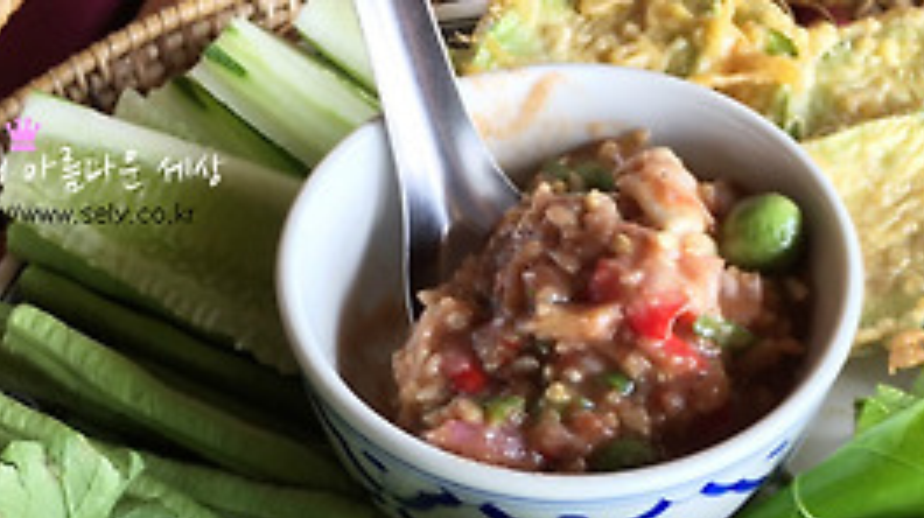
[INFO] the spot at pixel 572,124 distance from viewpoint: 17 inches.
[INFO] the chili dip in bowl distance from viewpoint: 16 inches.
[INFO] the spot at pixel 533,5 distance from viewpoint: 19 inches.
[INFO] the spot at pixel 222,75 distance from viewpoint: 19 inches.
